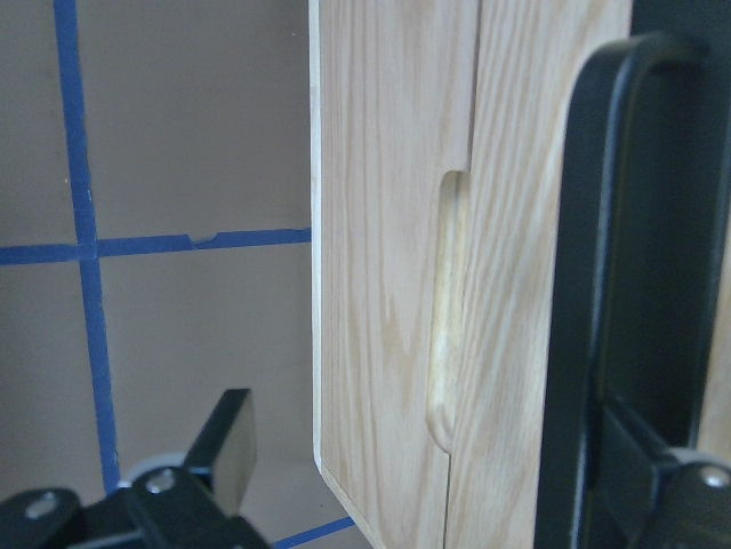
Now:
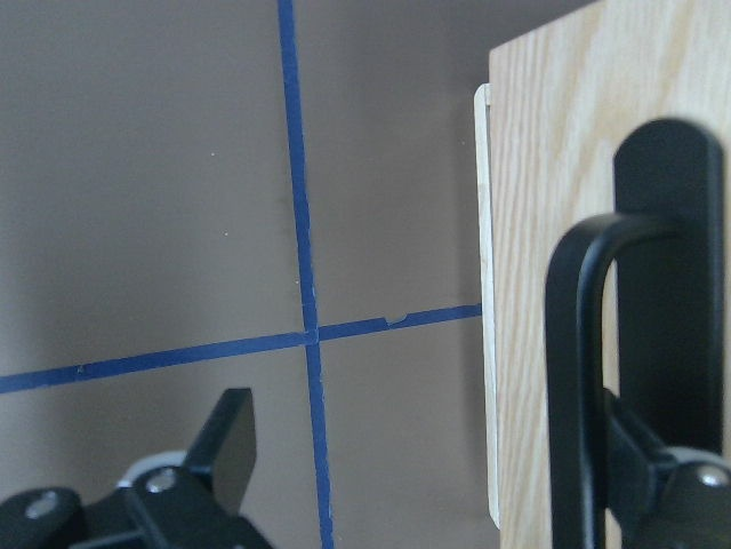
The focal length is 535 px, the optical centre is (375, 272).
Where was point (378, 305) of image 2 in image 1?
[179, 220]
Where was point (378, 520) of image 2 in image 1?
hidden
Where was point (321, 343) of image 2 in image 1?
[101, 260]
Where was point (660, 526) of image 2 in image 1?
on the gripper
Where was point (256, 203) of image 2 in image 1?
[4, 71]
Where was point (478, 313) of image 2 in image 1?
[307, 239]
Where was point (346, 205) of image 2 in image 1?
[136, 90]
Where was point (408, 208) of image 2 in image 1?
[220, 105]
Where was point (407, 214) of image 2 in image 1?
[218, 111]
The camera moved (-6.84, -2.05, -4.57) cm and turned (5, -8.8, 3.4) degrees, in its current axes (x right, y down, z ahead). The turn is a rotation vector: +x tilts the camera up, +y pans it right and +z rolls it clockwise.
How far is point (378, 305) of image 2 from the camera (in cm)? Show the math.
In image 1: (179, 220)
Lens distortion: small
With the camera's turn undone = (179, 220) rotated by (-5, 8.8, -3.4) degrees = (267, 277)
Shift in x = 267 - 378 = -111 px
Pixels from centre = 267 - 375 = -108 px
Depth = (focal length × move right - pixels from centre × move ahead) / shift = (535 × (-6.84) - (-108) × (-4.57)) / (-111) = (-3659.4 - 493.56) / (-111) = -4152.96 / (-111) = 37.4 cm
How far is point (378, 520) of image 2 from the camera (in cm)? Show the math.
In image 1: hidden, so can't triangulate
Depth ≈ 39.7 cm
